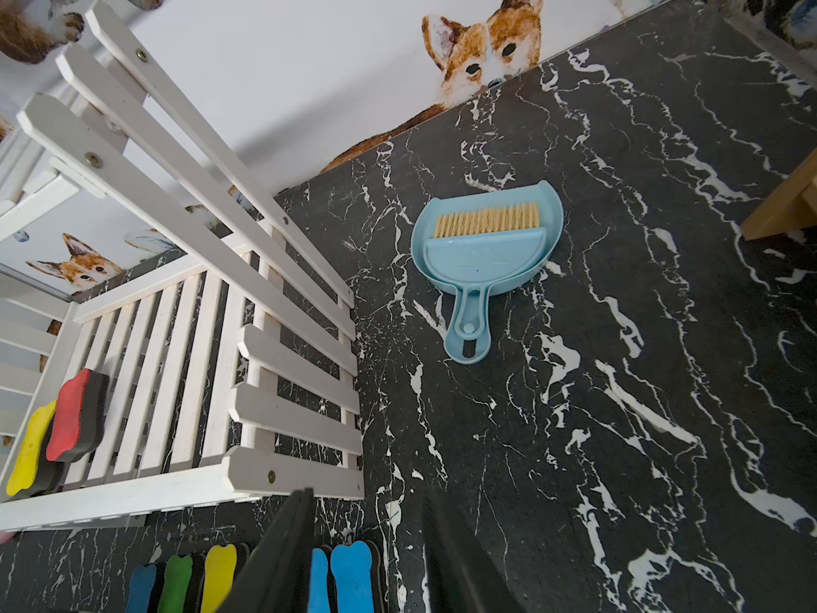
how far the yellow foam eraser seen at (24,469) from gripper fingers
In centimetres, please.
Approximately 36.5cm
how far the separate red eraser seen at (79,418) from gripper fingers
In centimetres, please.
Approximately 31.5cm
